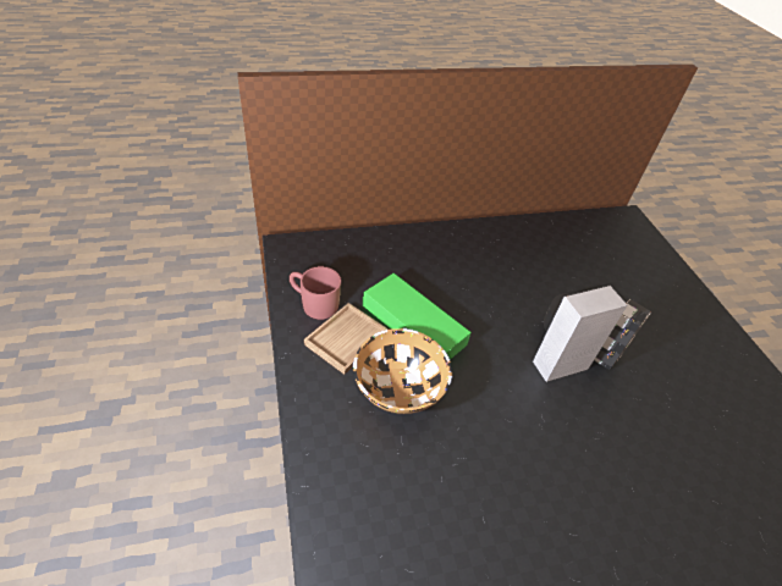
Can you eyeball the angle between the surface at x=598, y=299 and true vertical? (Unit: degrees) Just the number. 90
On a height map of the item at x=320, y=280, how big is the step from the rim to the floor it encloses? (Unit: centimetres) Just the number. 7.3
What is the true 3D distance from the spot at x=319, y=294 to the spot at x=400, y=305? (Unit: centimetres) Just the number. 16.5
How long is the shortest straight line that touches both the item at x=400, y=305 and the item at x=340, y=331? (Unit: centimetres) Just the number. 1.6
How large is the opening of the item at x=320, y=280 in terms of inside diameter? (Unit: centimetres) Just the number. 7.3
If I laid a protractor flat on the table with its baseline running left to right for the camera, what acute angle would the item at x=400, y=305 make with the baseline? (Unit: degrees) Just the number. 45
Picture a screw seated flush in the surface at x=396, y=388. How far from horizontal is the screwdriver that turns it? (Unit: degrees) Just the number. 90
